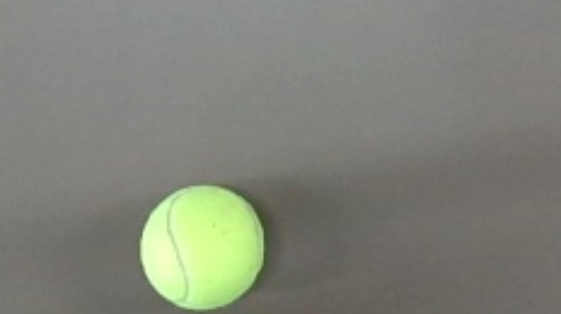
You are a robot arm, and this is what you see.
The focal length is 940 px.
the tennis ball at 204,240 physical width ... 64 mm
